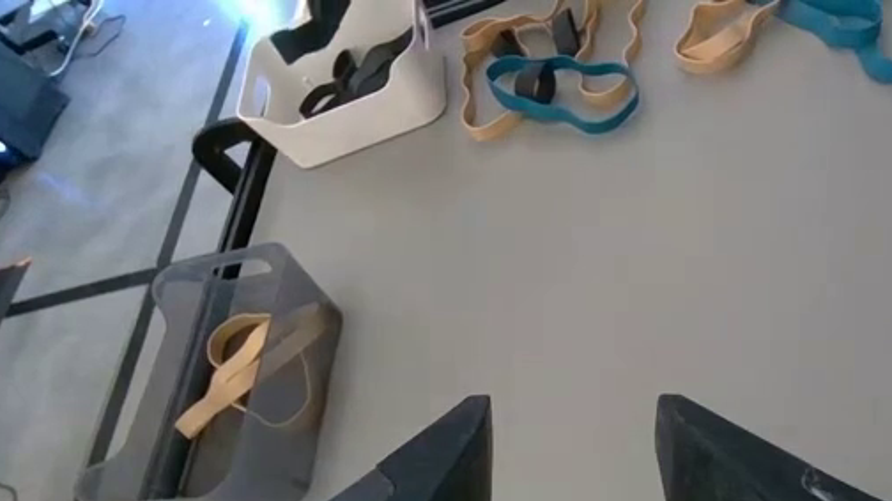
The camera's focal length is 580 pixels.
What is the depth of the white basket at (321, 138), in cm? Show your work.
Real span ≈ 19.9 cm
Edges: (241, 118), (430, 47)
Span in the image = sqrt((430 - 241)^2 + (118 - 47)^2) = 202 px
Distance from the camera = focal length * real span / span in the image = 580 * 19.9 / 202 = 57.1 cm
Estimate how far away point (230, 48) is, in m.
2.620
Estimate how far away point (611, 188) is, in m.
0.458
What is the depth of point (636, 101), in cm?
47.8
